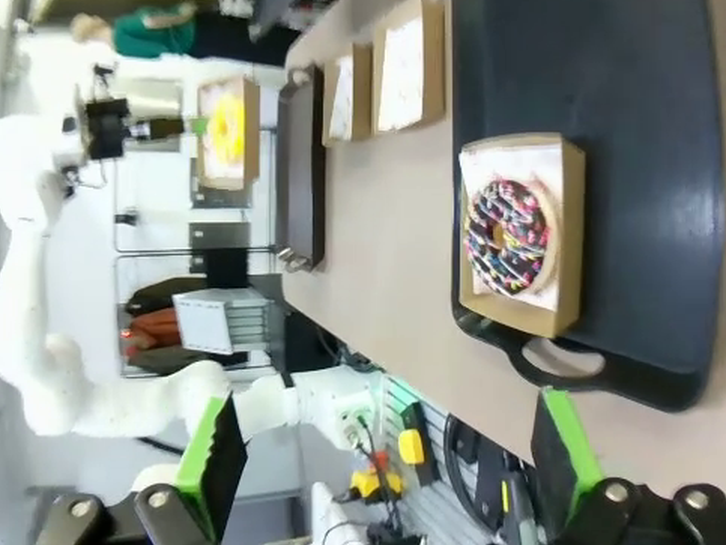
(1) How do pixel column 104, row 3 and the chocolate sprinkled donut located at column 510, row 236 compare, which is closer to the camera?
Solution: chocolate sprinkled donut located at column 510, row 236
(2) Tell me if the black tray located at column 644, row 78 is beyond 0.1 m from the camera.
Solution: Yes
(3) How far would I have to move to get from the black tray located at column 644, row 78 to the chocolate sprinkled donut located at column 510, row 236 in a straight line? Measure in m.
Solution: 0.16
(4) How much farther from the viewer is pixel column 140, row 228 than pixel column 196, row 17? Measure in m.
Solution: 1.62
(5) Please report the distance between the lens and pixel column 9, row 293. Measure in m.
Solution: 0.69
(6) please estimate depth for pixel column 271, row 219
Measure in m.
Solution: 4.53
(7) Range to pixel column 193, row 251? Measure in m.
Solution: 4.39
